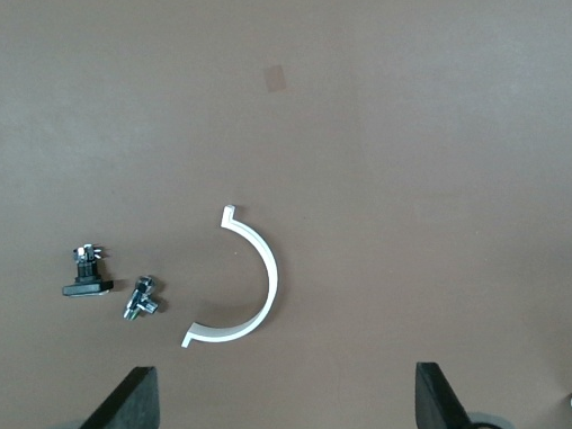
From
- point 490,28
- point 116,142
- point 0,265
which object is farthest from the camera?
point 0,265

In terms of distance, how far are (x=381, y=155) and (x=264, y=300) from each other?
23.7cm

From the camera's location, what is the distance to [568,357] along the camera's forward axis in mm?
535

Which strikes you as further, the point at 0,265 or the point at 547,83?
the point at 0,265

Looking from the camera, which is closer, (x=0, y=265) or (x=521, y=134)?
(x=521, y=134)

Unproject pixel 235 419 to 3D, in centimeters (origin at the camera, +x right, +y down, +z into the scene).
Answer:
(-6.8, 27.9, 60.2)

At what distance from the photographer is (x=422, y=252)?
1.767ft

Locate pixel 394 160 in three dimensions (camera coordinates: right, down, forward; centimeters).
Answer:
(13.3, -6.6, 52.7)

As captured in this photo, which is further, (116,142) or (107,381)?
(107,381)

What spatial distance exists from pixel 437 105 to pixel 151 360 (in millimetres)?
499

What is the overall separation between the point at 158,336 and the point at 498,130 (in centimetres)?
50.9

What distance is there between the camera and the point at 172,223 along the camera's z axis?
57.2 centimetres

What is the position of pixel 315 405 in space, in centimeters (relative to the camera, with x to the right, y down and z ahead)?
(4.1, 25.7, 58.5)

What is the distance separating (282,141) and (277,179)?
0.048m

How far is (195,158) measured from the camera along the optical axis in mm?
556

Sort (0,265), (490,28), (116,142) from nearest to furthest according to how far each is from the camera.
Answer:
(490,28) → (116,142) → (0,265)

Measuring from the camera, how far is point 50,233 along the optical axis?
59.4cm

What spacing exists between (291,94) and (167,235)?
24.0 cm

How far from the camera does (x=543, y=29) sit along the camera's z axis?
0.484 metres

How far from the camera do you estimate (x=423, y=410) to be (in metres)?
0.136

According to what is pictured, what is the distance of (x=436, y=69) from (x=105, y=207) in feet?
1.474

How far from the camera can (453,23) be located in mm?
495

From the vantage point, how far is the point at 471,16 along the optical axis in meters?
0.492
